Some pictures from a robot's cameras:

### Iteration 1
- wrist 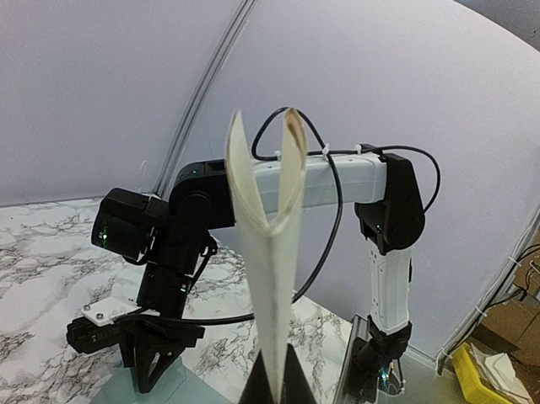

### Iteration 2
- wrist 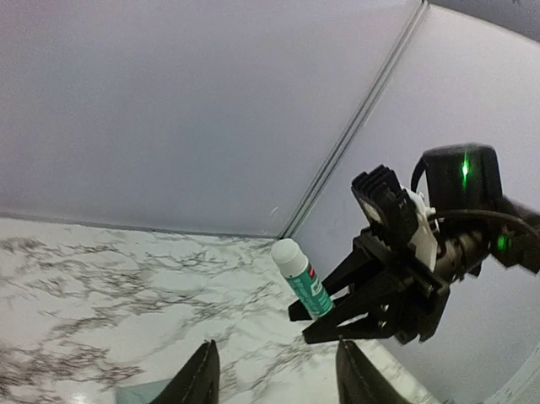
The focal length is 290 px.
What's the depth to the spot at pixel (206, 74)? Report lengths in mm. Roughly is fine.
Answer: 503 millimeters.
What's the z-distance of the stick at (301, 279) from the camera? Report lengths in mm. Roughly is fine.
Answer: 171 millimeters.
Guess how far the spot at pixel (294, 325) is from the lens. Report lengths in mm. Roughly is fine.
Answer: 564 millimeters.
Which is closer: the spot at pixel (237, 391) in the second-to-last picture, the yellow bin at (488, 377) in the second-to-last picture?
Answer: The spot at pixel (237, 391) in the second-to-last picture.
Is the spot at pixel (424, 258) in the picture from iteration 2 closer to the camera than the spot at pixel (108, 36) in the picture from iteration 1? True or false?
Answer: True.
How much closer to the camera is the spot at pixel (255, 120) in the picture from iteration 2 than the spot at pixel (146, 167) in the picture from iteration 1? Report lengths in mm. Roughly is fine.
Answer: 167 millimeters.
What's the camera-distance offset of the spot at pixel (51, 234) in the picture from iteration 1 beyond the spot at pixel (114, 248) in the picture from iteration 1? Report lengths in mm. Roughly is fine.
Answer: 148 millimeters.
